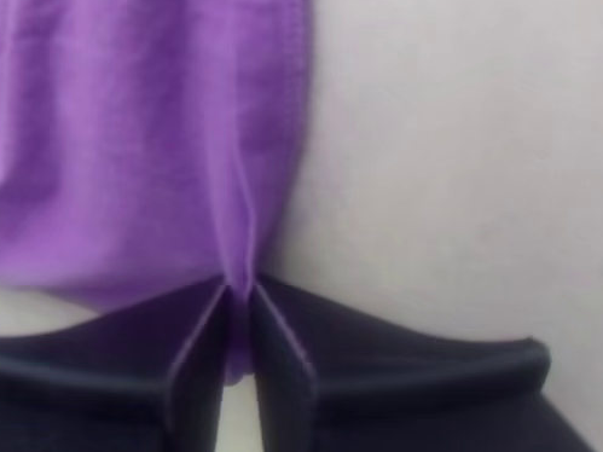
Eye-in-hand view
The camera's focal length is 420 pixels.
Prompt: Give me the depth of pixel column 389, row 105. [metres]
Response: about 0.084 m

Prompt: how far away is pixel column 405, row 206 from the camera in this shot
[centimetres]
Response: about 9.3 cm

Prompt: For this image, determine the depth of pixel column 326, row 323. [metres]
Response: about 0.066 m

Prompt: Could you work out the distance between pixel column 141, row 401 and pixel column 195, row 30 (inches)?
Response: about 3.1 in

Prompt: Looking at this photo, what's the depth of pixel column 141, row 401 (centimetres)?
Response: about 3.7 cm

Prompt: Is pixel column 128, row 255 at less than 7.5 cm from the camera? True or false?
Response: false

